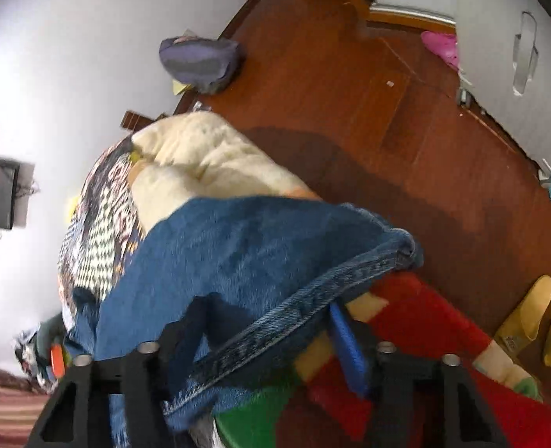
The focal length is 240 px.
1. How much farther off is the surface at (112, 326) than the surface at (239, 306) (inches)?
2.1 inches
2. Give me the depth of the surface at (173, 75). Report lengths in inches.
43.2 inches
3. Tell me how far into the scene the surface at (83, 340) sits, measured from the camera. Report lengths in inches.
11.7 inches
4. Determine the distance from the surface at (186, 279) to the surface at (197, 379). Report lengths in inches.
2.2 inches
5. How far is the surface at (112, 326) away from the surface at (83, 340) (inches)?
11.2 inches
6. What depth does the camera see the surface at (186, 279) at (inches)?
4.9 inches
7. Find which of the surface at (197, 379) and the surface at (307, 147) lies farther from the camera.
The surface at (307, 147)
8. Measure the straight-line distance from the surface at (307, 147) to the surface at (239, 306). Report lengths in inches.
29.5 inches
